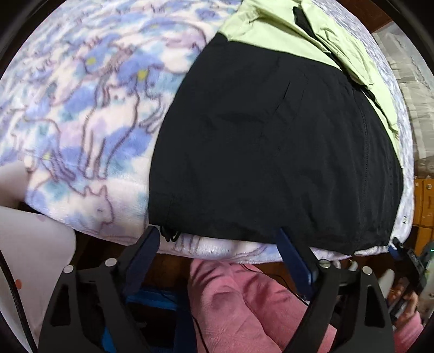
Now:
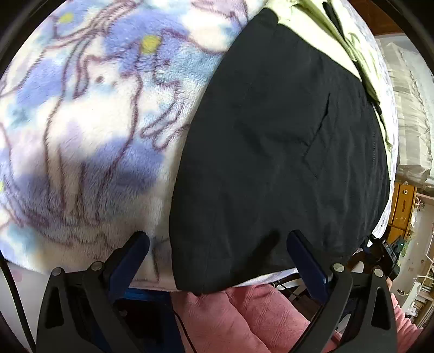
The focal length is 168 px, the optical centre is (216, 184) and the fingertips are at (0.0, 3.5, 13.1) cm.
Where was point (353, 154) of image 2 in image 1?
[331, 133]
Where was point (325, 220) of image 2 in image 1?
[300, 191]
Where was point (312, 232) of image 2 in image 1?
[286, 202]
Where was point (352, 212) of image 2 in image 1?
[341, 191]
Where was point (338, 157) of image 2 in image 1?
[305, 132]
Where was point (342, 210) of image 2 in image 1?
[323, 184]
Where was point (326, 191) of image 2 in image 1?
[294, 162]
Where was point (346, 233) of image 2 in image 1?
[341, 216]
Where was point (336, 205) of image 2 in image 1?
[312, 177]
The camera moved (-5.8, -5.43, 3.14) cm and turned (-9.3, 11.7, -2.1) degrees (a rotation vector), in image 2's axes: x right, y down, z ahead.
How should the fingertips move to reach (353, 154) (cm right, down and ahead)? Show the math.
Same point in image 1: (331, 133)
Lens distortion: too large to triangulate
Estimated depth ≈ 15.5 cm
Right of the camera ≈ 17.1 cm
Down from the camera ≈ -3.8 cm
From the fingertips = (right, down, depth) - fingertips = (17.1, -3.8, 15.5) - (0.0, 3.5, 13.1) = (17.1, -7.3, 2.4) cm
Is that point where the fingertips would close? no
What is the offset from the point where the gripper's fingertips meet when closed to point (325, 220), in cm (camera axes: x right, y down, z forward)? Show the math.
Same point in image 1: (300, 191)
Lens distortion: too large to triangulate
Estimated depth ≈ 14.5 cm
Right of the camera ≈ 11.4 cm
Down from the camera ≈ 3.8 cm
From the fingertips = (right, down, depth) - fingertips = (11.4, 3.8, 14.5) - (0.0, 3.5, 13.1) = (11.4, 0.3, 1.4) cm
Is that point where the fingertips would close? no
